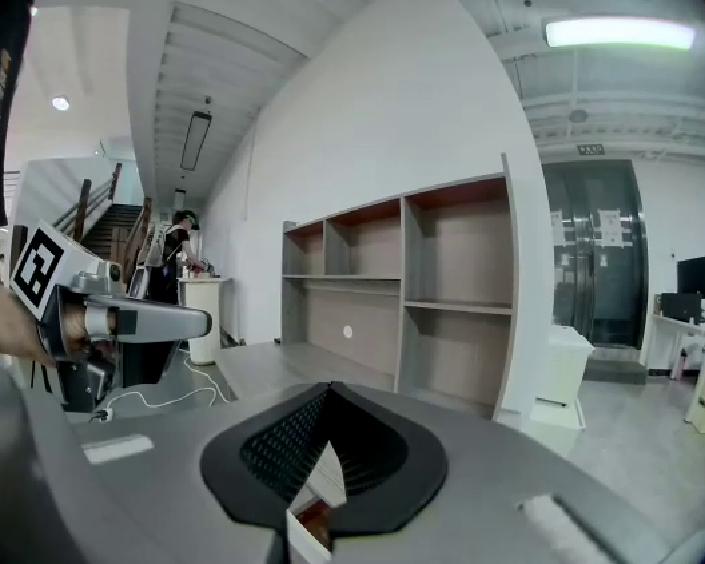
Distance of the spot at <329, 275> relative to the spot at <327, 310>?
1. 6.5 inches
2. 3.0 inches
3. 4.4 inches
4. 9.6 inches
Answer: 4
Distance of the spot at <445, 243> relative to the spot at <377, 118>?
1. 23.5 inches
2. 12.6 inches
3. 3.6 inches
4. 6.8 inches
Answer: 1
Distance of the spot at <228, 262> relative to the spot at <516, 242>?
1. 432.9 inches
2. 92.8 inches
3. 200.5 inches
Answer: 2
